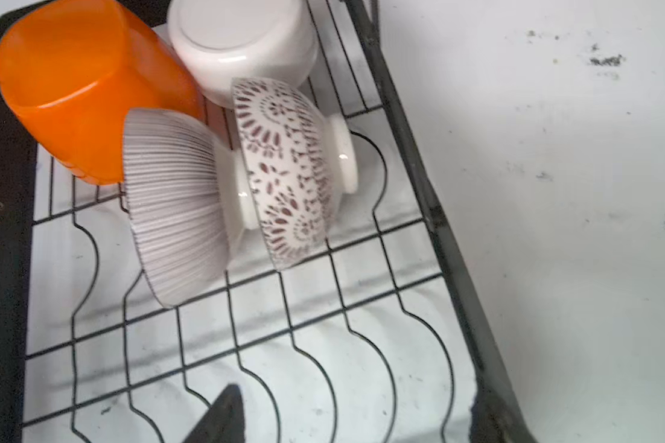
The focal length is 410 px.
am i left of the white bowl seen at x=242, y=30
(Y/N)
N

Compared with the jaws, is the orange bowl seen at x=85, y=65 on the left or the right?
Left

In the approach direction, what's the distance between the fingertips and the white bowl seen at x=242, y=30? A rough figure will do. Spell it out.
Twenty-three centimetres

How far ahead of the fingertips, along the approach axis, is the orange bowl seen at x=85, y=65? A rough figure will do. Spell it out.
Nineteen centimetres

